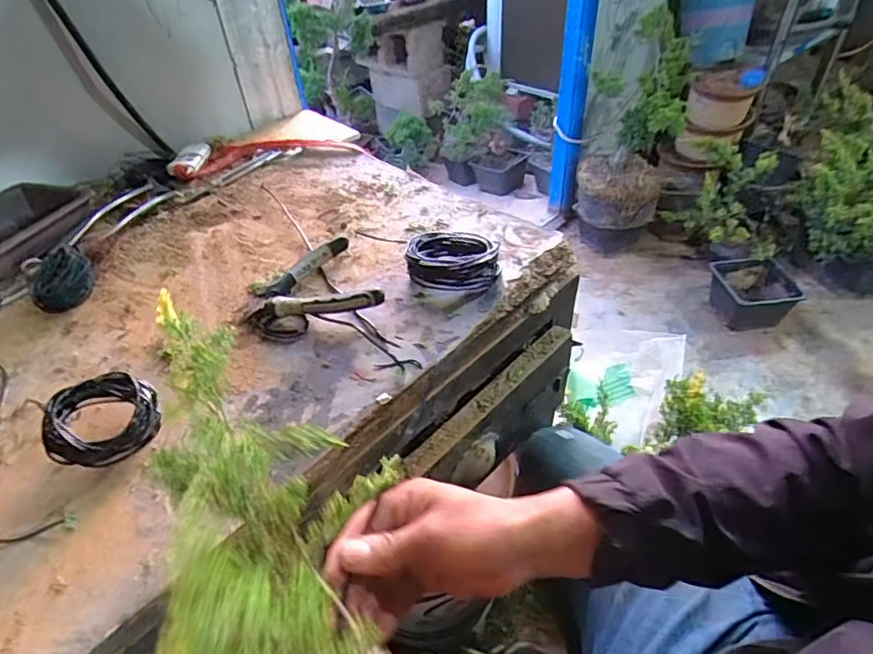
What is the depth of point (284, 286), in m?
0.540
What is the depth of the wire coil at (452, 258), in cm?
56.9
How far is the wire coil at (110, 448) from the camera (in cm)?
43.3
